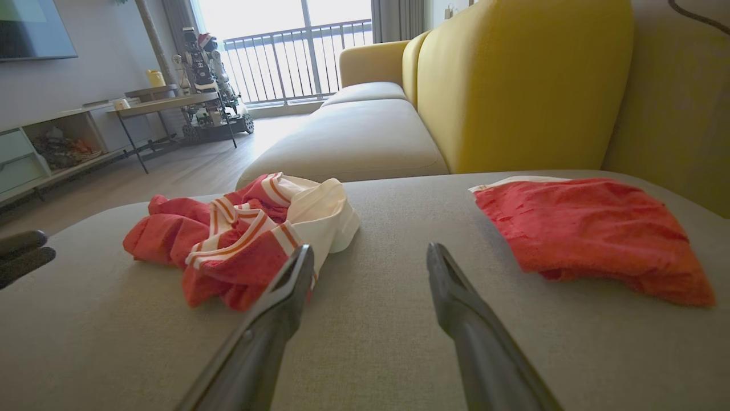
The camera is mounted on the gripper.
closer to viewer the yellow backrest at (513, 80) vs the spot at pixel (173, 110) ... The yellow backrest at (513, 80).
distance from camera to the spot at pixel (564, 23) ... 49 centimetres.
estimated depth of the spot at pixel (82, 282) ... 32 centimetres.
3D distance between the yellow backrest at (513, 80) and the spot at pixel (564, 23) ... 12 centimetres.
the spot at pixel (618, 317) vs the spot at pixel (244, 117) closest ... The spot at pixel (618, 317).
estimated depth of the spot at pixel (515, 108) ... 57 centimetres.
